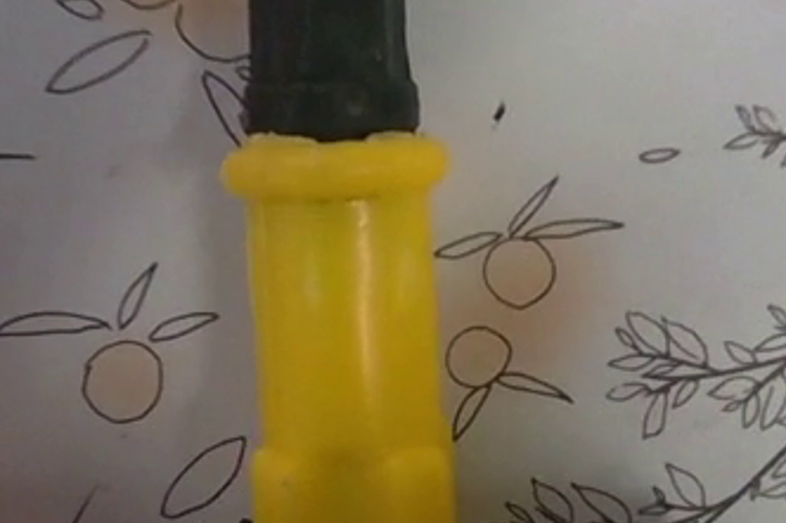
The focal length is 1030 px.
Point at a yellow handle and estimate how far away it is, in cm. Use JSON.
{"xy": [351, 467], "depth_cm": 8.2}
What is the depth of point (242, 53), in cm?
9.7
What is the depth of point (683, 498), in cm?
9.7
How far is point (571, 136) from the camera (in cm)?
9.5
